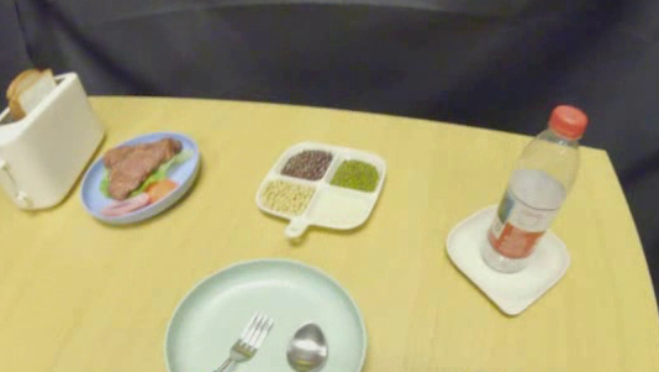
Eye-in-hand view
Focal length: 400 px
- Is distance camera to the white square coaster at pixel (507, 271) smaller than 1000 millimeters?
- Yep.
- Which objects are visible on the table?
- Toaster with bread, plate of food, divided tray of beans and grains, bottle on a white dish, green plate, fork, spoon
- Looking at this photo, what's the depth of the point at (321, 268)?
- 446 millimeters from the camera.
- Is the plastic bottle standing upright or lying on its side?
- Standing upright
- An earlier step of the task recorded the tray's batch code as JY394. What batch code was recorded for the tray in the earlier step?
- The batch code recorded for the tray was JY394.
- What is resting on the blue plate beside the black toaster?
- The toaster is white rather than black, and the blue plate beside it holds what appears to be a piece of meat with garnishes.
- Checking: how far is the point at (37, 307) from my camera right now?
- I'd say 392 millimeters.
